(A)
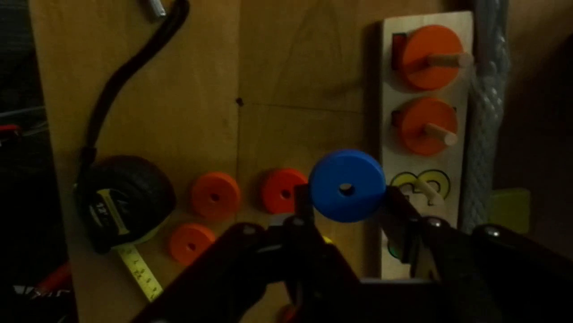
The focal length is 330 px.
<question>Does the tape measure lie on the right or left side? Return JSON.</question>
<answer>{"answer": "left"}</answer>
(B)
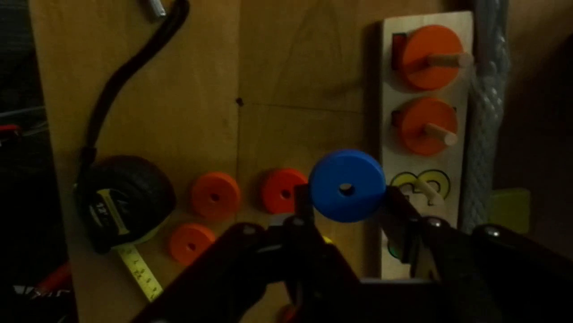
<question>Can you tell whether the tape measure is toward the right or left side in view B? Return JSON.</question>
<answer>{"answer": "left"}</answer>
